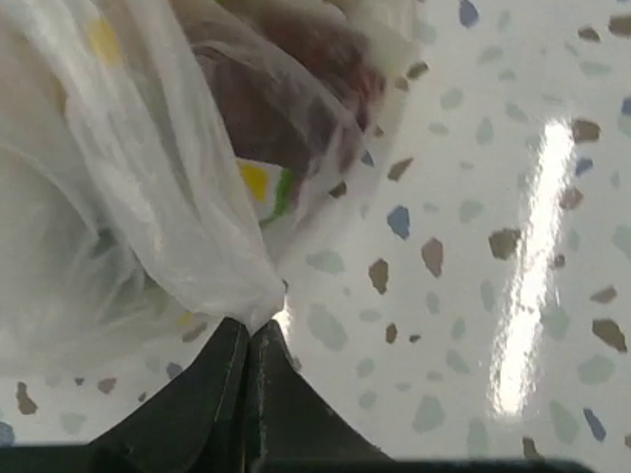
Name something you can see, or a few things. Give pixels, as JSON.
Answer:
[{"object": "plastic bag", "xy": [16, 165]}]

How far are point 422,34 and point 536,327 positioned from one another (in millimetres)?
180

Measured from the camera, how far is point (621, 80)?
1.121 ft

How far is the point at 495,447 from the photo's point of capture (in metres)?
0.30

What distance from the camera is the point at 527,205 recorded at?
33.1 centimetres

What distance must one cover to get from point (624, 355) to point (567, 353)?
0.03 meters

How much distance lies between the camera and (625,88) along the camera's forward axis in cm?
34.1

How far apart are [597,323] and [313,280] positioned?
0.15 metres

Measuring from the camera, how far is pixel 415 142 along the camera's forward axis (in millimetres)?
344

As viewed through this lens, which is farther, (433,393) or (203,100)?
(433,393)

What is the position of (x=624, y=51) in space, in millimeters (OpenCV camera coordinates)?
(175, -105, 346)

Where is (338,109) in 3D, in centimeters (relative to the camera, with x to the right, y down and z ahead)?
(1.2, -6.7, 31.7)

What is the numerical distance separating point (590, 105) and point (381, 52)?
12.1 cm

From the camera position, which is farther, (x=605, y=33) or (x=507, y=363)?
(x=605, y=33)

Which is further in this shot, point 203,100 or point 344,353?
point 344,353

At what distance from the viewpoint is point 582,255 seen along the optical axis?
0.32 m

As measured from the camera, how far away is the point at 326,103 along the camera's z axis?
0.31m

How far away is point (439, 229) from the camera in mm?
332
